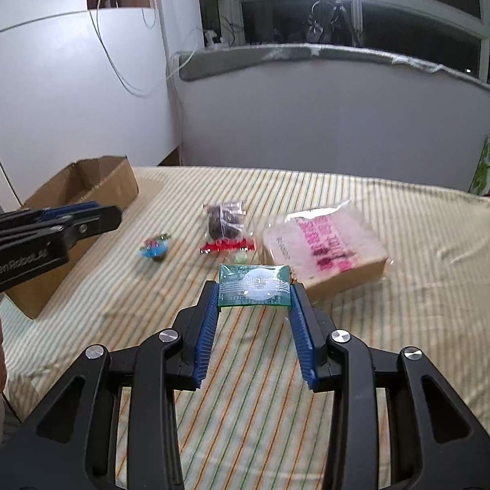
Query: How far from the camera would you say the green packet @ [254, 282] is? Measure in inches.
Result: 4.4in.
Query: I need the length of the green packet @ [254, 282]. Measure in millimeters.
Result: 32mm.
